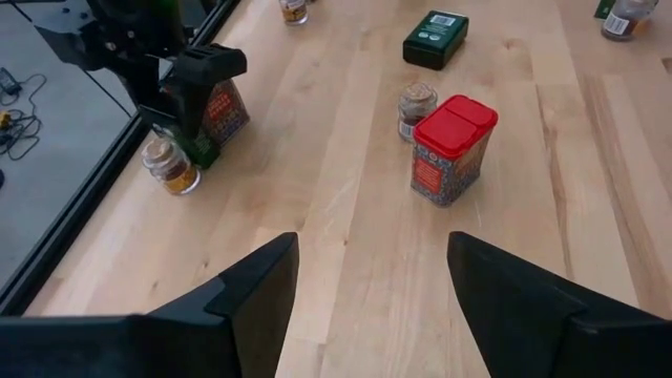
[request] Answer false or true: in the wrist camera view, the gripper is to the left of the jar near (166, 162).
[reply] False.
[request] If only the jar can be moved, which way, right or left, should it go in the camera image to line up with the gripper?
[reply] Right.
